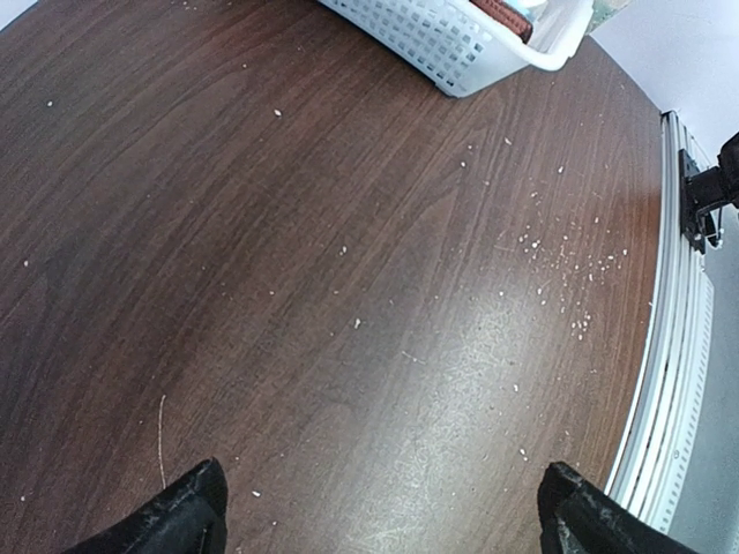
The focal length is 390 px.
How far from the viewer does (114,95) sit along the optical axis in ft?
0.694

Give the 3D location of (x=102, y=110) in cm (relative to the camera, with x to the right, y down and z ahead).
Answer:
(-19.5, -12.6, 20.6)

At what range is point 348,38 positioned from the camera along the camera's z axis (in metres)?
0.293

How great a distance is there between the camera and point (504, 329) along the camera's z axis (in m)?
0.281

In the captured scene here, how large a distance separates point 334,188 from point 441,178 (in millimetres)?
88

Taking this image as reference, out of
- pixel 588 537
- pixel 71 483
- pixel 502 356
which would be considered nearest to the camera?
pixel 588 537

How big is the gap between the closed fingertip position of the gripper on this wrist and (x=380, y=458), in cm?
14.4

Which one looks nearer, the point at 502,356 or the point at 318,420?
the point at 318,420

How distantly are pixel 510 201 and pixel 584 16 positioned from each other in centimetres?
20.5

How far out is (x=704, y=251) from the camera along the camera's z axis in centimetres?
44.3

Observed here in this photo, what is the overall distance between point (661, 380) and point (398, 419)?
0.323m

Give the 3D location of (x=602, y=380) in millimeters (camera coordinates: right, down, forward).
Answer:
(205, 84, 311)

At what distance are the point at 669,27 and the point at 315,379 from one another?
0.750m

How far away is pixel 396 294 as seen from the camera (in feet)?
0.837

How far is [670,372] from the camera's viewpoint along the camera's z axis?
35.8cm

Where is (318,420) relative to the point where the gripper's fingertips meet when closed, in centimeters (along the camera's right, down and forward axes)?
(-3.7, 2.5, 12.6)

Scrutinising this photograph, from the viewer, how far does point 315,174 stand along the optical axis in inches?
9.98

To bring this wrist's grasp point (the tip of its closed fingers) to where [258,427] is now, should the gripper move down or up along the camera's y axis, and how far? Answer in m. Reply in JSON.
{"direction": "down", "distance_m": 0.027}

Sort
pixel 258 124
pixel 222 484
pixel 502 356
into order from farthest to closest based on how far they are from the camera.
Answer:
pixel 502 356, pixel 258 124, pixel 222 484

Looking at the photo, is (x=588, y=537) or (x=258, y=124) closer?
(x=588, y=537)

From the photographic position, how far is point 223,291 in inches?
8.51

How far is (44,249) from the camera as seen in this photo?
0.178m

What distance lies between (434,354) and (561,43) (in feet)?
0.847

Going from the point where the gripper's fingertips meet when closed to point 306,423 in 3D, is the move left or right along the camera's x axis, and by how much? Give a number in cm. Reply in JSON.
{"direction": "left", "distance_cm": 4.4}

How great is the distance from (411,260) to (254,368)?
0.412 feet

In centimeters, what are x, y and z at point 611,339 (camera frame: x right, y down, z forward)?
(22.3, 4.9, 32.6)
